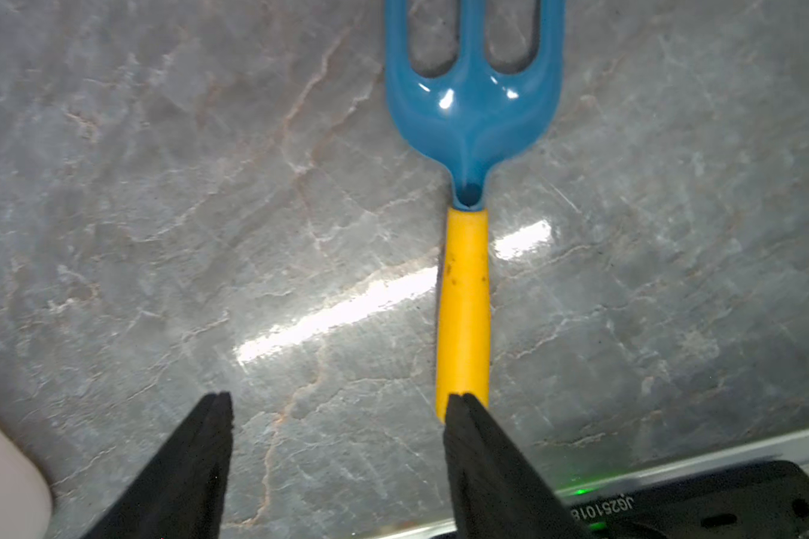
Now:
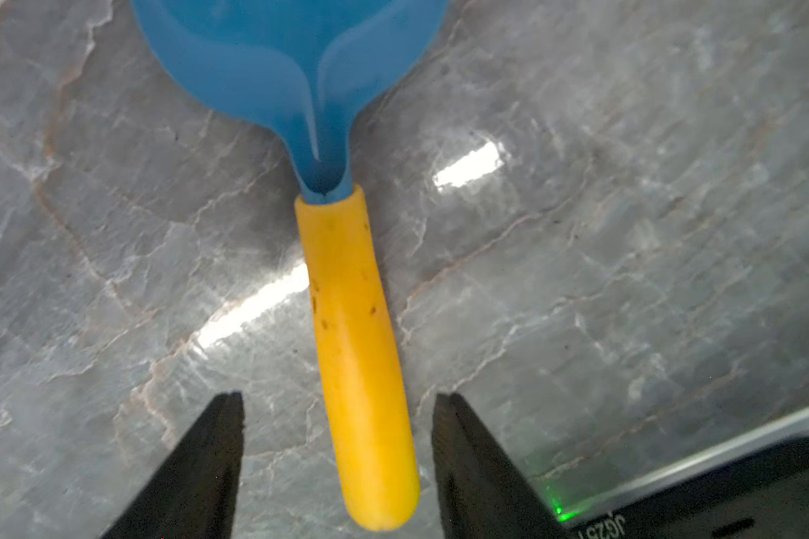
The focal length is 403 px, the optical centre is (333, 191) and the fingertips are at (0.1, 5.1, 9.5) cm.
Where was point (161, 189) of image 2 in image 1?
[365, 190]
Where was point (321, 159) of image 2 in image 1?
[468, 188]
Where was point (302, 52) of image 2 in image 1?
[468, 131]
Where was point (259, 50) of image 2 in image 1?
[445, 126]
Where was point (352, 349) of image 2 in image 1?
[468, 298]
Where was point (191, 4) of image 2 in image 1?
[415, 97]
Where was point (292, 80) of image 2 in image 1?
[459, 144]
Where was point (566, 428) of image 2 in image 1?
[594, 406]
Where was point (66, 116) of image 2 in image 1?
[327, 142]
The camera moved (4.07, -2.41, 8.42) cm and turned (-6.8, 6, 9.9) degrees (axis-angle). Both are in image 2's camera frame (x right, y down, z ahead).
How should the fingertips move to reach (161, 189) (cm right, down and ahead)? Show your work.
In image 1: (365, 190)
Lens distortion: small
With the camera's turn undone = (365, 190) rotated by (6.8, -6, -9.9) degrees = (318, 140)
Disparity in x = 318 − 161 = 157 px
Pixels from centre = 318 − 333 = -15 px
Depth = (focal length × move right − pixels from centre × move ahead) / disparity = (403 × 4.07 − (-15) × 8.42) / 157 = (1640.21 − (-126.3)) / 157 = 1766.51 / 157 = 11.3 cm
Right of the camera = (x − centre x) × depth / focal length = (161 − 333) × 11.3 / 403 = -4.8 cm
Down from the camera = (y − centre y) × depth / focal length = (189 − 191) × 11.3 / 403 = -0.1 cm
Offset = (right, down, depth) − fingertips = (-4.8, -0.1, 11.3) − (0.1, 5.1, 9.5) = (-4.9, -5.2, 1.8) cm
Would closing now pinch that exact spot? no
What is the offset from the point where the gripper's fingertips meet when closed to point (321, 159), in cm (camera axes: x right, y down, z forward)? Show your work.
In image 1: (468, 188)
Lens distortion: small
With the camera's turn undone = (468, 188) rotated by (6.8, -6, -9.9) degrees = (417, 122)
Disparity in x = 417 − 321 = 96 px
Pixels from centre = 417 − 333 = 84 px
Depth = (focal length × move right − pixels from centre × move ahead) / disparity = (403 × 4.07 − 84 × 8.42) / 96 = (1640.21 − 707.28) / 96 = 932.93 / 96 = 9.7 cm
Right of the camera = (x − centre x) × depth / focal length = (321 − 333) × 9.7 / 403 = -0.3 cm
Down from the camera = (y − centre y) × depth / focal length = (159 − 191) × 9.7 / 403 = -0.8 cm
Offset = (right, down, depth) − fingertips = (-0.3, -0.8, 9.7) − (0.1, 5.1, 9.5) = (-0.4, -5.9, 0.2) cm
Would closing now pinch that exact spot? no
